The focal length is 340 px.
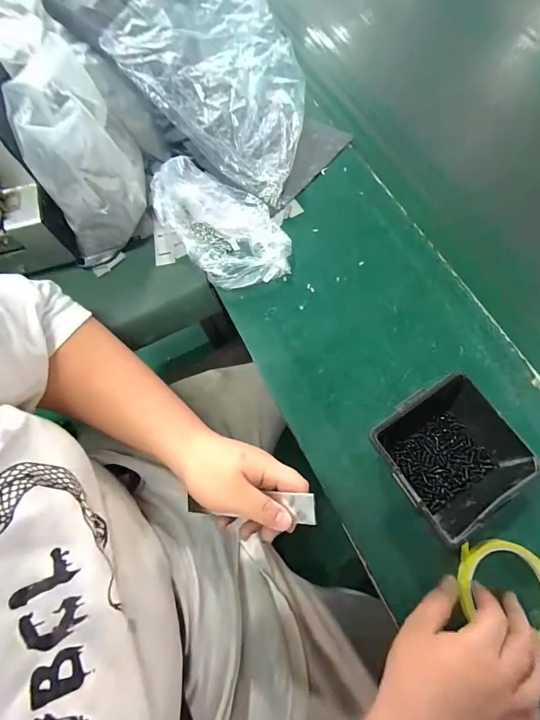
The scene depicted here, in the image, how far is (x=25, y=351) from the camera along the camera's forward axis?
294mm

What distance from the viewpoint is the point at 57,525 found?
223mm

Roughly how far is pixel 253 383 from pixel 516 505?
37.1 centimetres

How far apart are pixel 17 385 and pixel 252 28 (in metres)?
0.514

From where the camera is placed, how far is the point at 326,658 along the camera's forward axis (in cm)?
41.3

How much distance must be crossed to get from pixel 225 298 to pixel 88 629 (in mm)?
333

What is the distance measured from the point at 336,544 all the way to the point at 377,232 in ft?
2.157

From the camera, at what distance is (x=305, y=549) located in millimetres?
780

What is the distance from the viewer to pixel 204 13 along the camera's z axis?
0.435 m

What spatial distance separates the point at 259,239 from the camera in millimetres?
442

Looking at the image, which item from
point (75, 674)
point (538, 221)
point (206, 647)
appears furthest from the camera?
point (538, 221)

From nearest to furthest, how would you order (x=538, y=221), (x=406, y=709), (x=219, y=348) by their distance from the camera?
(x=406, y=709), (x=219, y=348), (x=538, y=221)

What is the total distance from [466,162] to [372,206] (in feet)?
4.265

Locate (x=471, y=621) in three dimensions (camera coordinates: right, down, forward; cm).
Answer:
(17.3, 22.4, 29.6)

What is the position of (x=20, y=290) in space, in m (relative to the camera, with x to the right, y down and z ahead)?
(-0.226, -0.064, 0.316)

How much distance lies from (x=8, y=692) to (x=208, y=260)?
1.261 ft

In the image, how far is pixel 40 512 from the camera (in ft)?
0.715

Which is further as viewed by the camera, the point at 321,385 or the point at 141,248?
the point at 141,248

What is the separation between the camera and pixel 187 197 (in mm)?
426

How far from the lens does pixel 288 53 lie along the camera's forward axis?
457 millimetres

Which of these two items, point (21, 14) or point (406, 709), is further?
point (21, 14)

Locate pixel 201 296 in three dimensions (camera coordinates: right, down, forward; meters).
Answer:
(-0.088, -0.083, 0.443)
